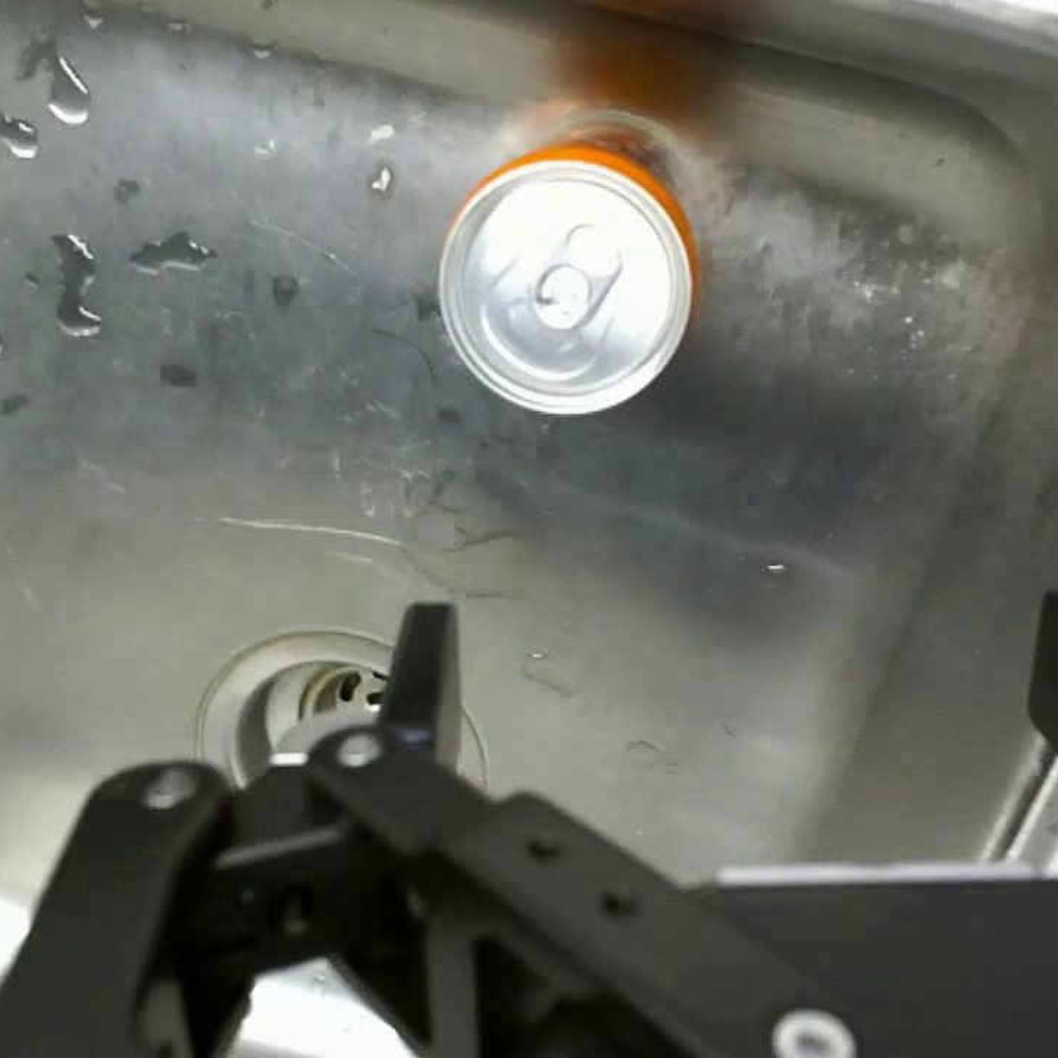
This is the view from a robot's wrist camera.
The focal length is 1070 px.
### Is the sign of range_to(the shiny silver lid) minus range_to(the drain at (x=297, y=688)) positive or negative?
Negative.

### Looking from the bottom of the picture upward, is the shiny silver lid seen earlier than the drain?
No.

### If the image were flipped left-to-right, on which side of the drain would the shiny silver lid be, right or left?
Left.

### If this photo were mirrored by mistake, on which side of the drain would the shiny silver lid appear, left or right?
Left.

